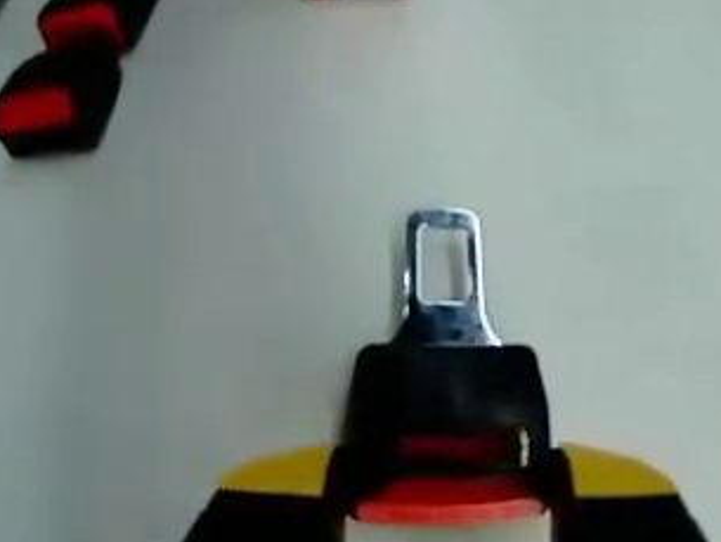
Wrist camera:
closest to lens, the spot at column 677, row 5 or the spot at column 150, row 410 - The spot at column 150, row 410
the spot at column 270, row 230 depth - 6.4 inches
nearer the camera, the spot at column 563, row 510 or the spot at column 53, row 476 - The spot at column 563, row 510
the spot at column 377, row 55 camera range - 7.5 inches
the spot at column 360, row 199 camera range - 6.5 inches
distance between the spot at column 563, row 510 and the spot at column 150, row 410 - 4.6 inches
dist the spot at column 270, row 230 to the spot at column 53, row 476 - 4.5 inches
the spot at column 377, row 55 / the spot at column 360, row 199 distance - 2.7 inches
